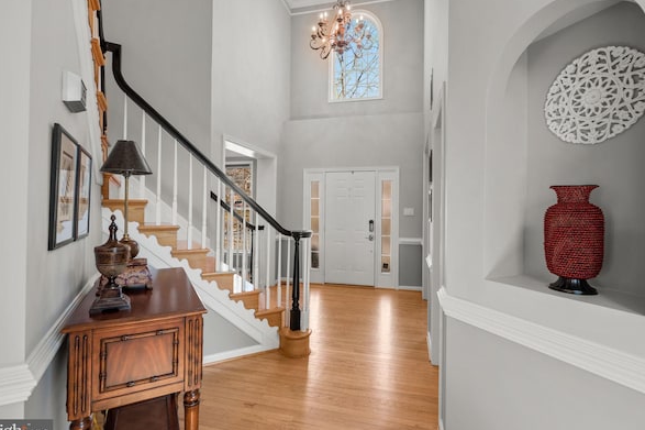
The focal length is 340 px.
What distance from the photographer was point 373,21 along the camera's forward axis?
6077 mm

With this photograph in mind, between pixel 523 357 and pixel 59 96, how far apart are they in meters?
2.21

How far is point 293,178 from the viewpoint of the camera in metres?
6.14

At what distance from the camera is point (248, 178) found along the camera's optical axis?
594cm

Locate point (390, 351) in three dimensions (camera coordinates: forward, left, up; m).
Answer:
(3.16, -0.64, -1.28)

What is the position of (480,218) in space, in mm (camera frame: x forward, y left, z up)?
(1591, -758, -15)

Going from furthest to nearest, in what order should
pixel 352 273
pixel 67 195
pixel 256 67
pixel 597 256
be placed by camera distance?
pixel 352 273
pixel 256 67
pixel 67 195
pixel 597 256

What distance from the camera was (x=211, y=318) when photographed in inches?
116

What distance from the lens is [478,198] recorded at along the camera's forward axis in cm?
160

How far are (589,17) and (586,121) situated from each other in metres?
0.44

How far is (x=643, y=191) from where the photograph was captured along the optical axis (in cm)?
125

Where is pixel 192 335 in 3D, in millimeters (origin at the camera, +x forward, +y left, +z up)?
(1558, 593, -553)

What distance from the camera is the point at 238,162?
5908mm

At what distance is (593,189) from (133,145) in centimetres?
218

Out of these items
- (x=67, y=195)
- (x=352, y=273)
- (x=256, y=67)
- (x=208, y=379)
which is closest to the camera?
(x=67, y=195)

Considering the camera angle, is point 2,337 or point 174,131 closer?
point 2,337

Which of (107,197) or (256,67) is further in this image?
(256,67)

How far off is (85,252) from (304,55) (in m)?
5.48

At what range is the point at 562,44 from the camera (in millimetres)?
1473

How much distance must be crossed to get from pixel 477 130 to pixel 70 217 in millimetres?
1963

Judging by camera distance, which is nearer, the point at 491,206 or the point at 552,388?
the point at 552,388

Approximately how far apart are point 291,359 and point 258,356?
297 mm

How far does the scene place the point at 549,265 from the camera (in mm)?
1375
